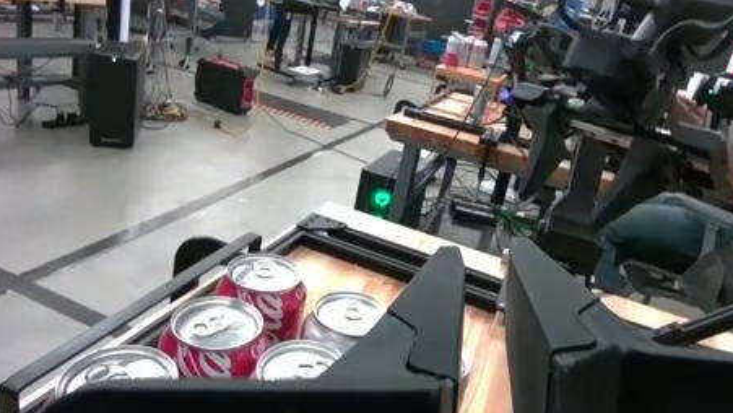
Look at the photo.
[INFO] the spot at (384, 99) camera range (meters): 5.92
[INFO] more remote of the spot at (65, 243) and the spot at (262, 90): spot at (262, 90)
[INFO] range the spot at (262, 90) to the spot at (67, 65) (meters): 1.87
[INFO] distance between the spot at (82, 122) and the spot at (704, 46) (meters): 4.12
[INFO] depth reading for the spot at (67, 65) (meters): 4.08
